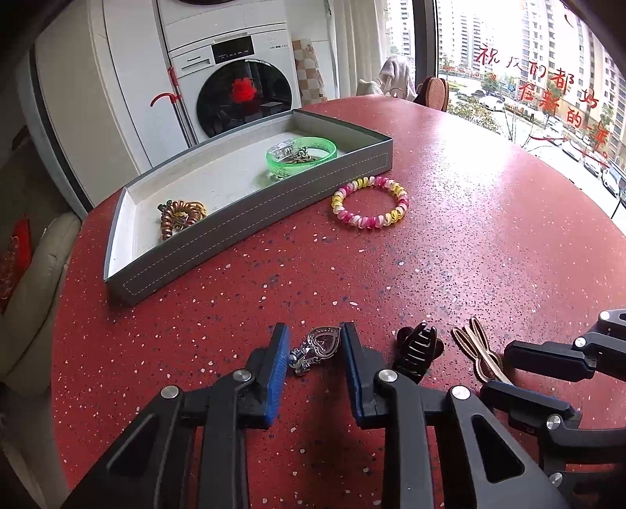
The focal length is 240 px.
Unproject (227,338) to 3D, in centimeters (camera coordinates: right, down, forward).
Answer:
(-5.4, 4.4, 13.8)

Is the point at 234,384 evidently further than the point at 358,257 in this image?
No

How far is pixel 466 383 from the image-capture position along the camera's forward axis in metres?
0.102

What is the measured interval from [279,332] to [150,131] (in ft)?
4.188

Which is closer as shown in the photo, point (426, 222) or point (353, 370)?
point (353, 370)

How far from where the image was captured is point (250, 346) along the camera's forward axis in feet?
0.437

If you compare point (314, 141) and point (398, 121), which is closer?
point (314, 141)

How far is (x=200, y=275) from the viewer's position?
0.173 metres

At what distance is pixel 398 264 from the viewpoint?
0.519 feet

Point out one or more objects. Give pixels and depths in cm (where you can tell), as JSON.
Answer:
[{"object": "window", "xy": [548, 78]}, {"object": "red speckled desk", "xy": [450, 243], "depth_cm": 16.5}, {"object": "red speckled table", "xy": [470, 255], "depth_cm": 15.6}, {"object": "silver heart pendant", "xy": [317, 349], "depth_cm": 12.4}, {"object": "stacked front-loading washing machine", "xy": [235, 78], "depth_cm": 85.3}, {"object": "cream sofa", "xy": [35, 290]}]

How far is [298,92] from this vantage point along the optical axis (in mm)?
1075

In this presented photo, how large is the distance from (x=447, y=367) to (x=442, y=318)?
1.22 inches

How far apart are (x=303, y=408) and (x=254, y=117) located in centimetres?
130.4

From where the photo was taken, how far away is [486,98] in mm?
3217

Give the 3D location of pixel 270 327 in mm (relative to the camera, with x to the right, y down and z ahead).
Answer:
(-27, 36, 140)

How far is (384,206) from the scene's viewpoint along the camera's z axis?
199 mm

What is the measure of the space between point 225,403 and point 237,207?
0.139m

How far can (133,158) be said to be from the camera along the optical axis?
2.171 ft
